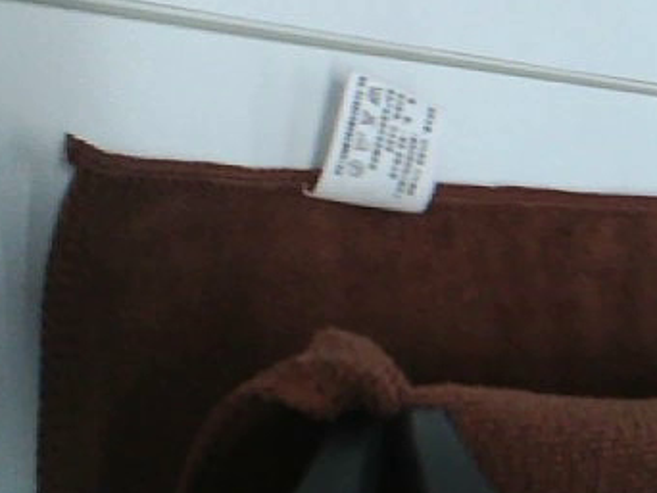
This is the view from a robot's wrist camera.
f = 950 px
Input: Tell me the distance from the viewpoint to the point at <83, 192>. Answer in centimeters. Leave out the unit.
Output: 18.6
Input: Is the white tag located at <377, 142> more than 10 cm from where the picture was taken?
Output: Yes.
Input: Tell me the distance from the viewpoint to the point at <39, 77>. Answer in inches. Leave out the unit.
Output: 7.5
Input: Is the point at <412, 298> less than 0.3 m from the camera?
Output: Yes.
